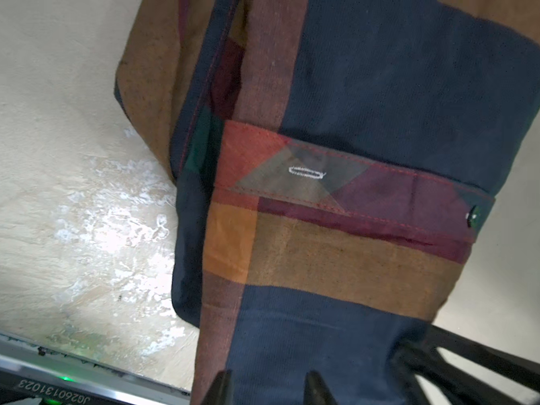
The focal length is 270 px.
Horizontal direction the white-stitched buttonhole at pixel (306, 171) must be moved in the image to align with the gripper: left.
To avoid the sleeve cuff at pixel (352, 184), the gripper should sidestep left.
The vertical direction in the image that takes the gripper away from the sleeve cuff at pixel (352, 184) is down.
